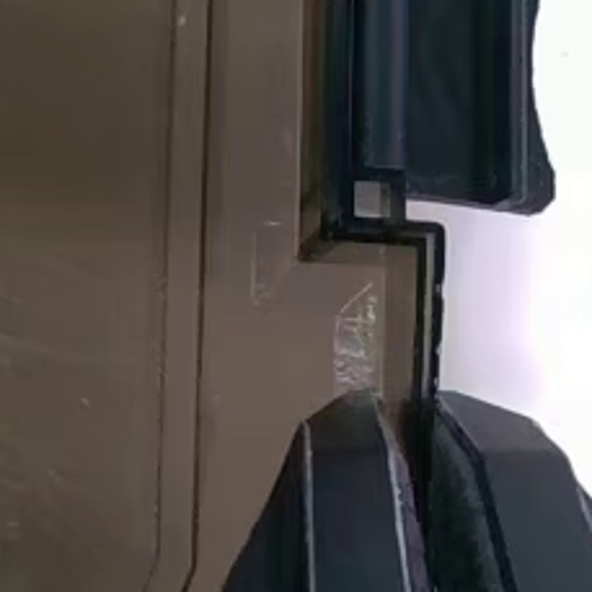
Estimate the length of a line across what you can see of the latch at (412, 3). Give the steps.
Physical span ≈ 2.5 cm
Edge pixels: (308, 3), (539, 3)
Span in the image = 539 − 308 = 231 px
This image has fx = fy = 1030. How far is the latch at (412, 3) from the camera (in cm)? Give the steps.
Distance from the camera = focal length × physical span / span in the image = 1030 × 2.5 / 231 = 11.1 cm
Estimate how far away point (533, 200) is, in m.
0.107
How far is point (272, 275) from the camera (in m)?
0.118
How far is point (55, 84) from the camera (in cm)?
11.5
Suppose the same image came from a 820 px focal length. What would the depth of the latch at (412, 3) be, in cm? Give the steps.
Distance from the camera = focal length × physical span / span in the image = 820 × 2.5 / 231 = 8.9 cm
